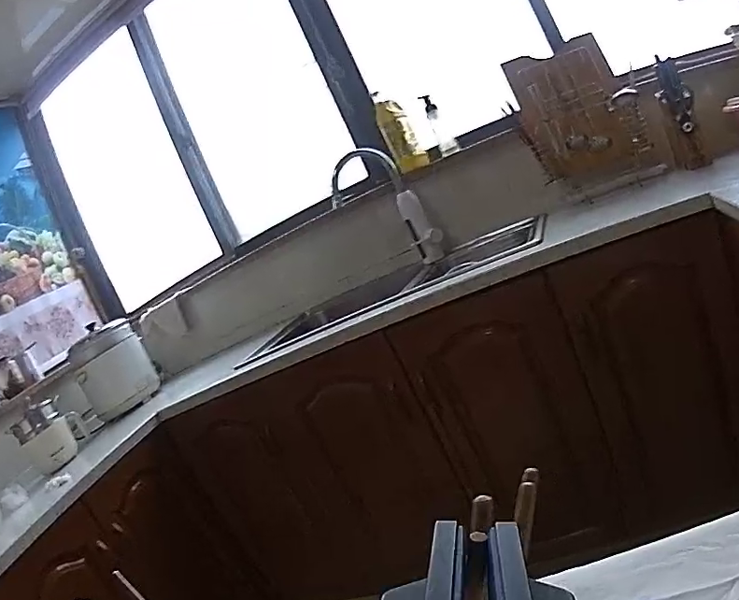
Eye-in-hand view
More than 8 feet between the camera and pixel column 486, row 286? (yes/no) Answer: no
In terms of depth, which comes first from the camera: pixel column 537, row 149 or pixel column 163, row 339? Answer: pixel column 537, row 149
So how far away from us is pixel column 184, row 299 in this picture, in feet? Answer: approximately 6.6 feet
